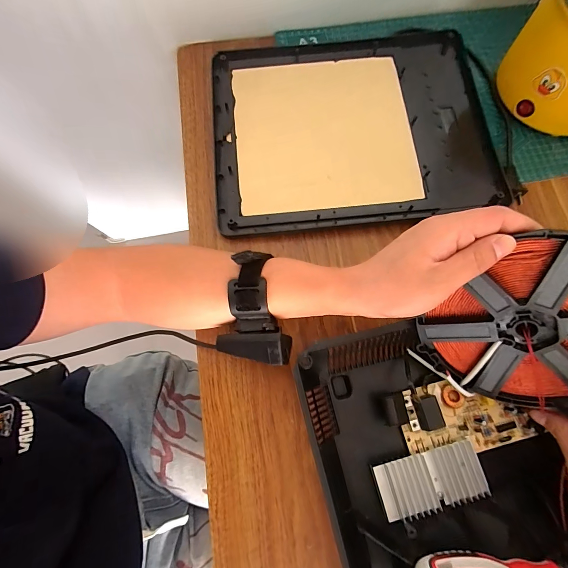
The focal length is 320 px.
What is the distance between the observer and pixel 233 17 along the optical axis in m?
0.51

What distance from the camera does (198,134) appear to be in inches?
16.80

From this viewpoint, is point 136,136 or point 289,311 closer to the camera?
point 289,311

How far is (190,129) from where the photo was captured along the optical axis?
16.87 inches

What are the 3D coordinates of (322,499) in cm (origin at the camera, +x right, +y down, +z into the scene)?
(3.7, 21.0, 30.9)

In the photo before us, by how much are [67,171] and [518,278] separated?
89.5 centimetres

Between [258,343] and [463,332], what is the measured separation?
184mm

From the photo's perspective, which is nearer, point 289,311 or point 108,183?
point 289,311

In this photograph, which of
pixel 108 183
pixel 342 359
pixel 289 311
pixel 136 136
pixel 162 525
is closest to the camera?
pixel 289 311

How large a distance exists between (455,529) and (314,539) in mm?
127

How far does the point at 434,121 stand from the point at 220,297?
0.36 m

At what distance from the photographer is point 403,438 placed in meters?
0.31

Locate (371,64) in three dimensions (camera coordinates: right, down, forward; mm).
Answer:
(122, -307, 443)

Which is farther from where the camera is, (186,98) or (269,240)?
(186,98)

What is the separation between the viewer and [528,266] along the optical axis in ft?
0.78

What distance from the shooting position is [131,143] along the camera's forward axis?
2.354 feet

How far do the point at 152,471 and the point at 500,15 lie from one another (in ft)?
2.71

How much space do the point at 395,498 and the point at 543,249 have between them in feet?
0.79

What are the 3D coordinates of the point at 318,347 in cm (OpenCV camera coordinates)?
(3.3, 6.0, 29.7)

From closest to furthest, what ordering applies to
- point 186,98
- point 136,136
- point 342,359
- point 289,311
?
point 289,311, point 342,359, point 186,98, point 136,136

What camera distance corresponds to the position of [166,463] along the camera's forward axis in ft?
1.29

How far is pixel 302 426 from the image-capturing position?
0.33 meters

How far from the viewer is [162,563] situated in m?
0.37
